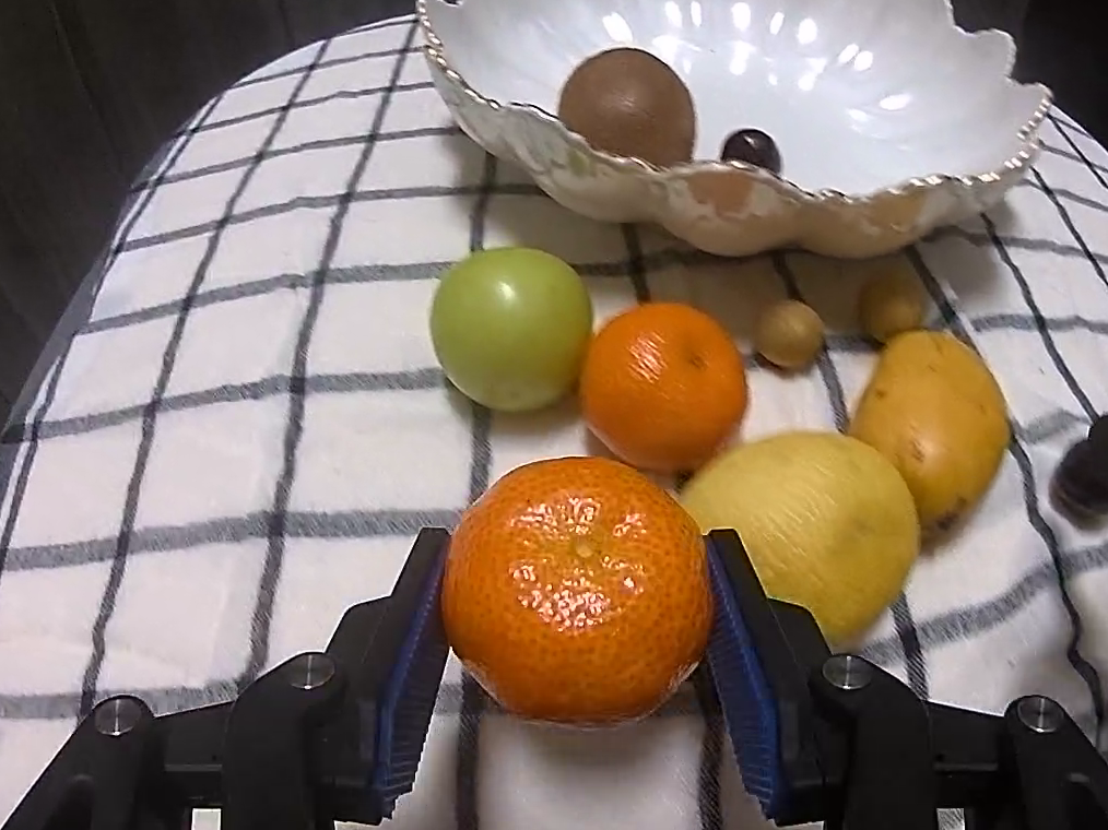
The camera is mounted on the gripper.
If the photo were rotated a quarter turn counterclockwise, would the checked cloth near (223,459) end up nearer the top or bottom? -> bottom
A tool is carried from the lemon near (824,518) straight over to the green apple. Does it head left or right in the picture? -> left
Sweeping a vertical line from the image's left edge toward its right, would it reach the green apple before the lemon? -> yes
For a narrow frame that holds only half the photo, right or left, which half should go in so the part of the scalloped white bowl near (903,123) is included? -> right
